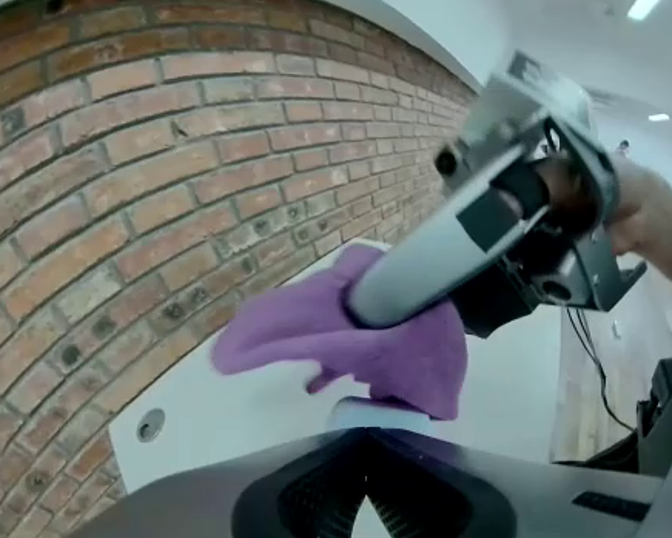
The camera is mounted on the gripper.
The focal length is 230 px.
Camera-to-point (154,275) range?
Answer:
0.37 meters.
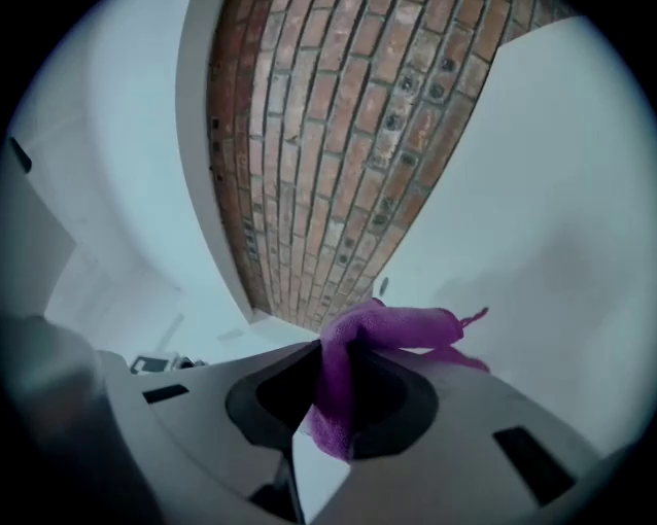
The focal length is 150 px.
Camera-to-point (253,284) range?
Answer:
0.94 meters.
